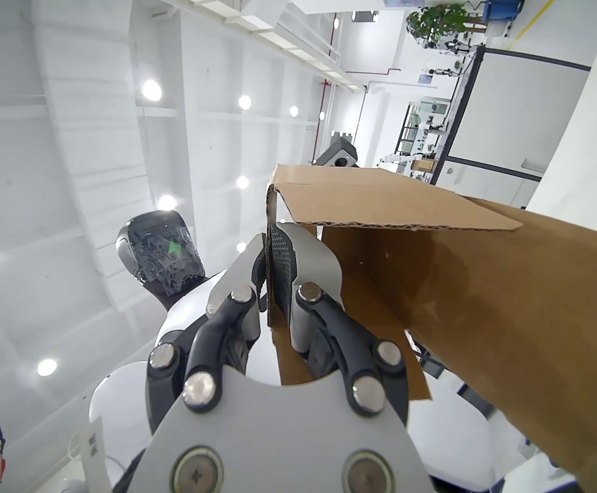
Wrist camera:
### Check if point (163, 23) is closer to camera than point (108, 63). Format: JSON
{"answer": false}

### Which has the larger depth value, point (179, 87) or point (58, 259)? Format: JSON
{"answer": "point (179, 87)"}

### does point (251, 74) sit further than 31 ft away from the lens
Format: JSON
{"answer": false}

